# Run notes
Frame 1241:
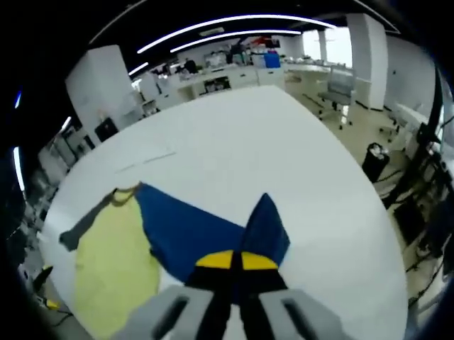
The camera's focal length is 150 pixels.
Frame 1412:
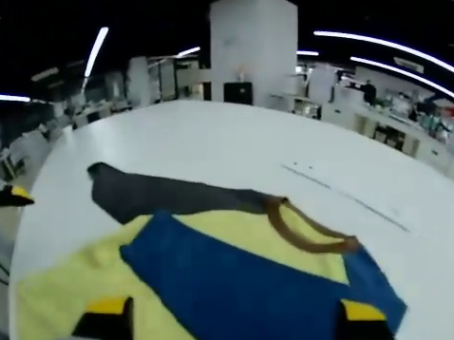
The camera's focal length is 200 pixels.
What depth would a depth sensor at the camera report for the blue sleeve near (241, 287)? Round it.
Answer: 16 cm
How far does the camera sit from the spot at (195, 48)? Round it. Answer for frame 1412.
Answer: 508 cm
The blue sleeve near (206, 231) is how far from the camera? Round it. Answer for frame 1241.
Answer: 22 cm
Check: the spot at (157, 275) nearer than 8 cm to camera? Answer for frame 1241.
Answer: No
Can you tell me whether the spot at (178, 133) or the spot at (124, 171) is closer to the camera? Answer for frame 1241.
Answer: The spot at (124, 171)
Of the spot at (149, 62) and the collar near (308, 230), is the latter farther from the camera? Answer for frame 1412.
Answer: No
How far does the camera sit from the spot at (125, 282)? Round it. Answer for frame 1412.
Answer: 17 cm
